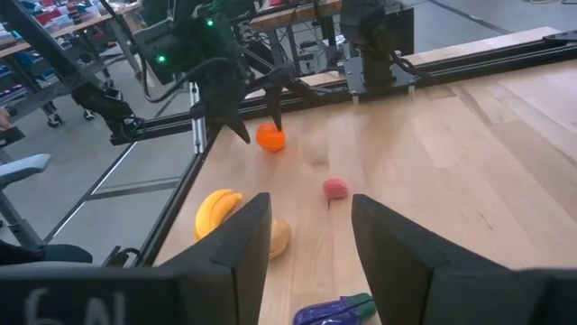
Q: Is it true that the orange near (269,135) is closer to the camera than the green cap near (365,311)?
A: no
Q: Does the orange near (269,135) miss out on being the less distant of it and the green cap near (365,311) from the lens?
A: yes
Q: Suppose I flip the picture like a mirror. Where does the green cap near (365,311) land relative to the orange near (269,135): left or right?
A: left
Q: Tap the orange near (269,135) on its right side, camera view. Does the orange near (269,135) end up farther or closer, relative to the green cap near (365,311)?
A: farther
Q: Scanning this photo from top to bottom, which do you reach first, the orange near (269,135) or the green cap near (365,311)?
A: the orange
